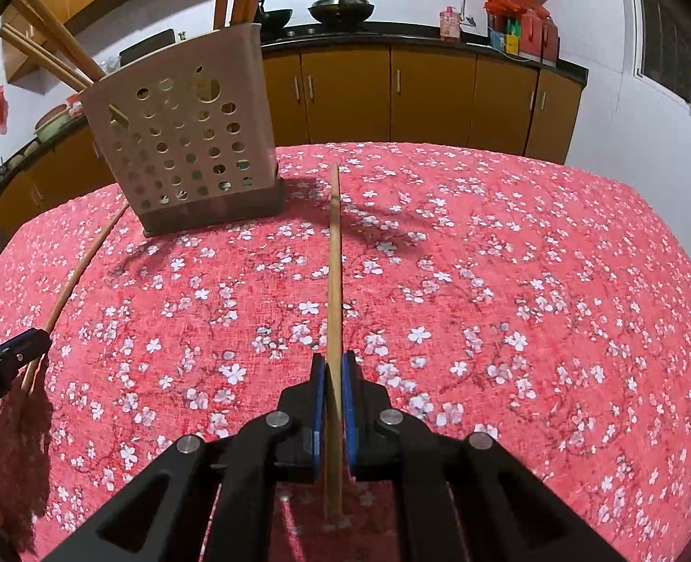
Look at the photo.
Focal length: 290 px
The wooden chopstick at column 334, row 276 sits 0.161 m from the camera.
Measured in 3D, the distance from the perforated utensil holder at column 184, row 145 to the surface at column 113, row 266 is 0.120 m.
Comparing the surface at column 146, row 235 and the perforated utensil holder at column 184, row 145, the more distant object is the surface at column 146, row 235.
The 3D distance between the surface at column 114, row 316 and the wooden chopstick at column 334, row 276 comes to 0.154 m.
Along the camera's viewing axis, the surface at column 293, row 178 is 0.249 m out.
Measured from the camera, the surface at column 366, row 469 is 0.062 m away.
In camera coordinates, the surface at column 114, row 316 has a depth of 0.150 m.
The picture puts the surface at column 547, row 456 at a depth of 0.090 m.
